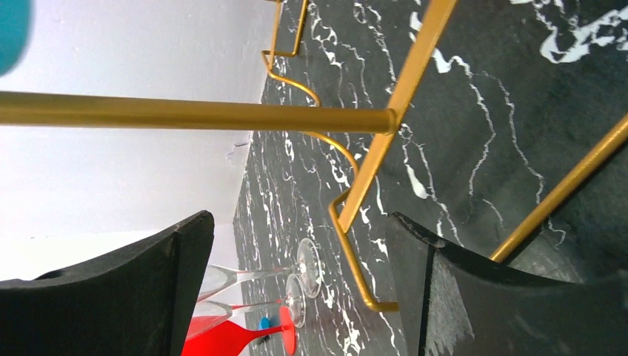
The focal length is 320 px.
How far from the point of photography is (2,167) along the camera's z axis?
616mm

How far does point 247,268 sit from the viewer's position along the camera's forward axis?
2.498 feet

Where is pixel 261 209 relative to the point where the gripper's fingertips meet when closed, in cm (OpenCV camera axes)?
(-9.5, 3.7, 47.0)

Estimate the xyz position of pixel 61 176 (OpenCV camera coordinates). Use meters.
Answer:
(-0.536, -0.009, 0.674)

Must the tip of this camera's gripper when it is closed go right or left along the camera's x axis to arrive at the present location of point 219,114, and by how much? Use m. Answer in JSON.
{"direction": "left", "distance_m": 0.027}

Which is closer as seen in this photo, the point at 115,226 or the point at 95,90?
the point at 95,90

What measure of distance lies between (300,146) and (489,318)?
0.349 m

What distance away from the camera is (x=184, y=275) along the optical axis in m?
0.115

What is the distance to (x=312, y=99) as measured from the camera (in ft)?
1.170

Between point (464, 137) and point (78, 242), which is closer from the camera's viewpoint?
point (464, 137)

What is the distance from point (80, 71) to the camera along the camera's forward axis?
1.599ft

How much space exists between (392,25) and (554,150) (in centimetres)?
13.9

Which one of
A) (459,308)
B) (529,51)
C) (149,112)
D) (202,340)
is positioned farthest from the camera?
(202,340)

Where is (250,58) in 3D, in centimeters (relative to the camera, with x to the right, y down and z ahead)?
(-10.6, -20.3, 52.9)

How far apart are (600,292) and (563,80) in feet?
0.363

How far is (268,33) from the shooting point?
0.497 metres

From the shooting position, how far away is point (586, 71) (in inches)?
4.49

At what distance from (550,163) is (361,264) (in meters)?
0.169

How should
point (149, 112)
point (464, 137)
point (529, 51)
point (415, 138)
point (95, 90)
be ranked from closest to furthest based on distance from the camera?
point (149, 112), point (529, 51), point (464, 137), point (415, 138), point (95, 90)

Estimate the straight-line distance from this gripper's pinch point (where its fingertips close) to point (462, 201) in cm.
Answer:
8.8

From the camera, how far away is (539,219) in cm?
12.9

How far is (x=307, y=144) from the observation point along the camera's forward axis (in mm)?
375

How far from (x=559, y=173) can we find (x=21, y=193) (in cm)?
92.1

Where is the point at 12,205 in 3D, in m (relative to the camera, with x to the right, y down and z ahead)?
(-0.676, 0.055, 0.712)

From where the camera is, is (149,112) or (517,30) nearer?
(149,112)

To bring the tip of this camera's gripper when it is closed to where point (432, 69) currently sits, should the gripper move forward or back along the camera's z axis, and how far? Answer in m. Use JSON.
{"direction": "forward", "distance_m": 0.036}

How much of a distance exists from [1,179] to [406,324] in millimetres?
849
